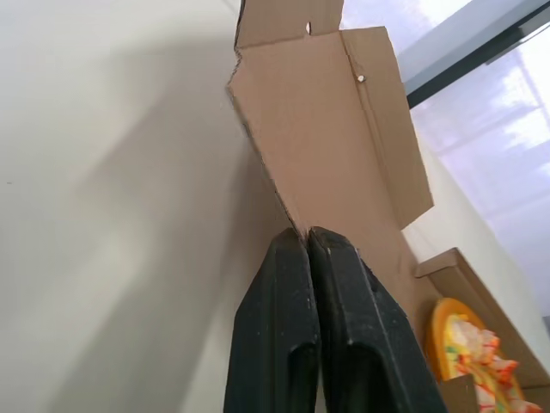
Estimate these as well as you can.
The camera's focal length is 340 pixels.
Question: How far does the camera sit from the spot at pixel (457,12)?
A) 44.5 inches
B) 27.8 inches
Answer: B) 27.8 inches

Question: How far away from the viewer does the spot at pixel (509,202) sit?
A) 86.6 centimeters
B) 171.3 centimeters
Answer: A) 86.6 centimeters

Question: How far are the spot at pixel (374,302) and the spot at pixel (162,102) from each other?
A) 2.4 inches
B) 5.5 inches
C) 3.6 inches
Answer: B) 5.5 inches

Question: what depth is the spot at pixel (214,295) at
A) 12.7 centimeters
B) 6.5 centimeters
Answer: A) 12.7 centimeters

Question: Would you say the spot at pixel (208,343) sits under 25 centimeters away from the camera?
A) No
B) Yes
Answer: B) Yes

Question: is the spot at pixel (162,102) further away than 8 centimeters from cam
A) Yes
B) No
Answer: A) Yes

